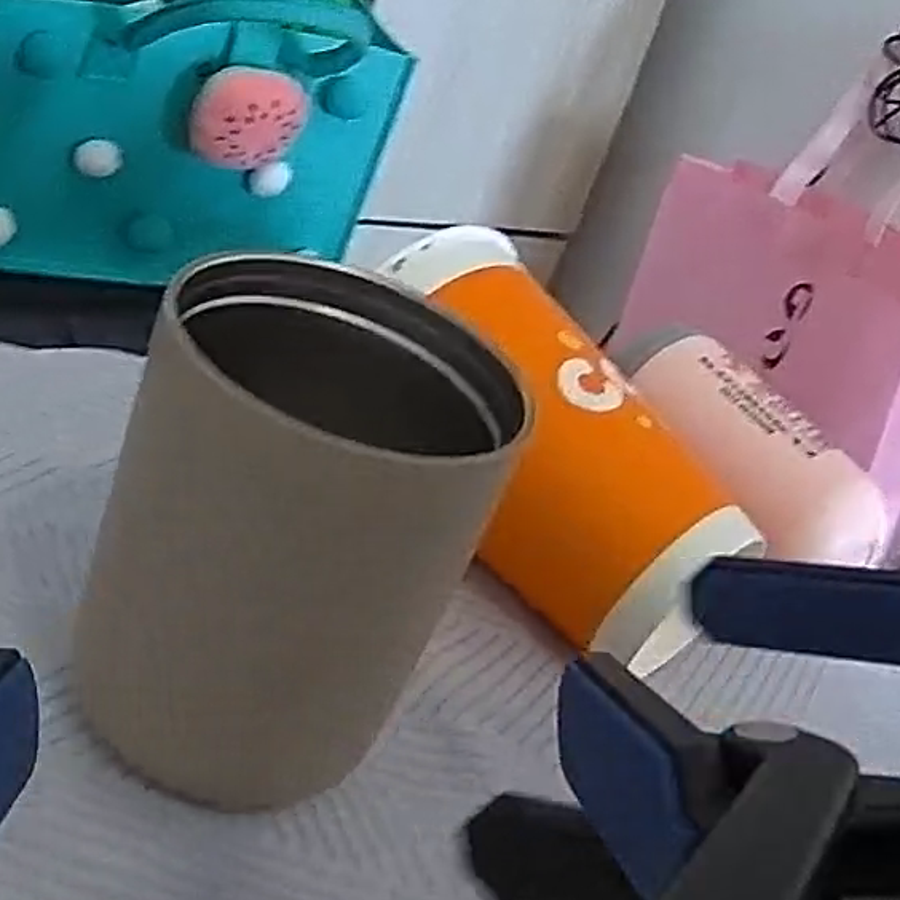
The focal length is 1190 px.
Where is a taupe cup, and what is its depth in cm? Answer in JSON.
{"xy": [319, 450], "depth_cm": 20.2}
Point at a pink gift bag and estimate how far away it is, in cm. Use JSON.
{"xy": [825, 291], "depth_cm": 88.9}
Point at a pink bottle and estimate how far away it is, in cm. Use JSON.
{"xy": [816, 508], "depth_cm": 36.5}
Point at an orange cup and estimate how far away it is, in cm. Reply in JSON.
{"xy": [603, 528], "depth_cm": 31.9}
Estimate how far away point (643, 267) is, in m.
1.034
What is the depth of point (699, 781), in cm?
10.8
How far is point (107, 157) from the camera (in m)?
0.732
